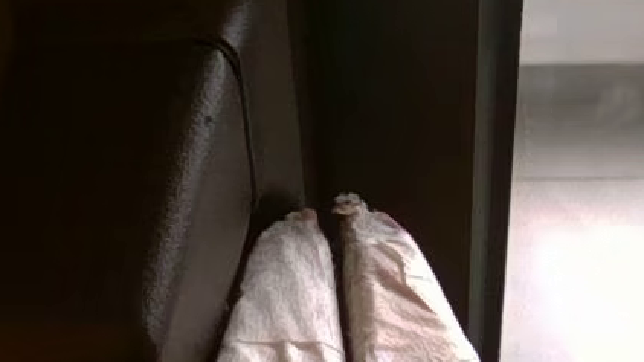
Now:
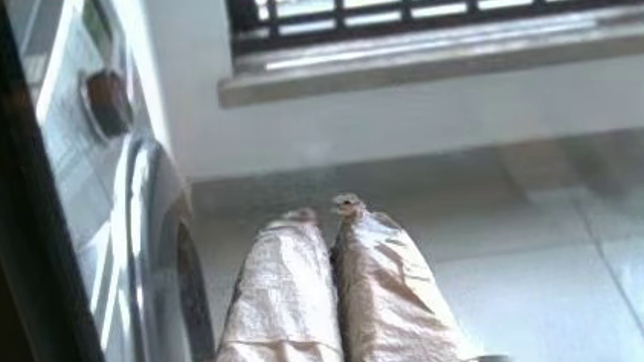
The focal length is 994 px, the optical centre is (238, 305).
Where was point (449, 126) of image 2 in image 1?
out of view
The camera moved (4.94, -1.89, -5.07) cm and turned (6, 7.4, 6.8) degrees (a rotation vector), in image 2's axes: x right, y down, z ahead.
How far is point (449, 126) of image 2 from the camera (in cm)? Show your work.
In image 1: out of view, so can't triangulate
Estimated depth: about 220.5 cm
